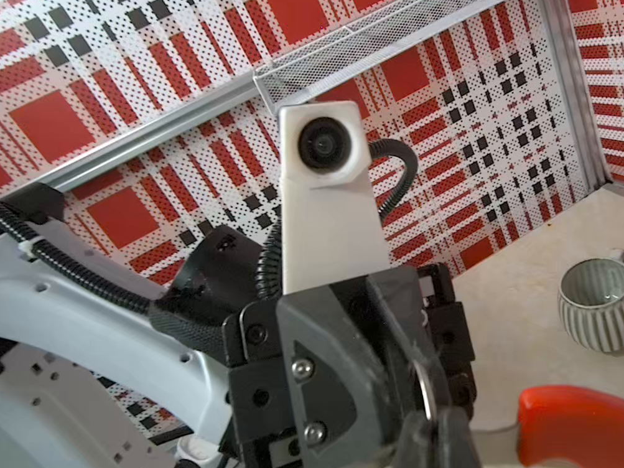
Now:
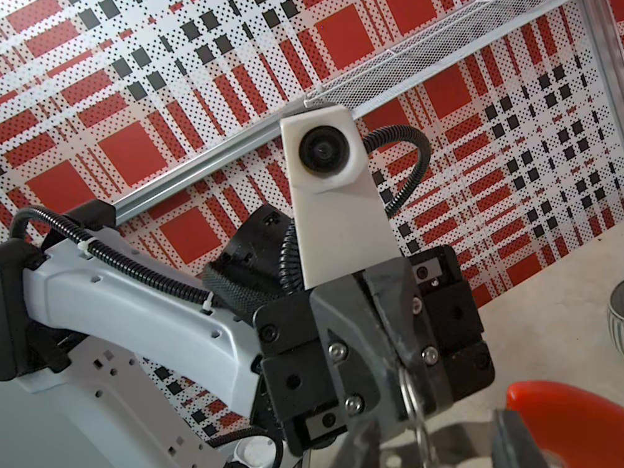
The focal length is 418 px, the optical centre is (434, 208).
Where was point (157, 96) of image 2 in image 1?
[80, 62]
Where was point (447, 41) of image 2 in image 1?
[406, 21]
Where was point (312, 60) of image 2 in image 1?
[260, 32]
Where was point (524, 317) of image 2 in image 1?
[477, 300]
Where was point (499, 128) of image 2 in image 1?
[456, 113]
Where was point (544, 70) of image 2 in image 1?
[501, 57]
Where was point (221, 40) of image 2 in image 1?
[156, 3]
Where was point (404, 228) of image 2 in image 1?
hidden
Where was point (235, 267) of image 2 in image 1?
moved
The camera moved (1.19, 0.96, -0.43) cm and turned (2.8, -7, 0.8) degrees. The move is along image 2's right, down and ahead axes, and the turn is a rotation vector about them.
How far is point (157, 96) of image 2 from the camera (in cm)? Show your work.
In image 1: (80, 62)
Lens distortion: small, but non-square pixels can throw off triangulation
Depth by eye ≈ 62.2 cm
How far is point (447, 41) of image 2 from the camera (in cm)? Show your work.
In image 1: (406, 21)
Lens distortion: small, but non-square pixels can throw off triangulation
Depth by eye ≈ 65.5 cm
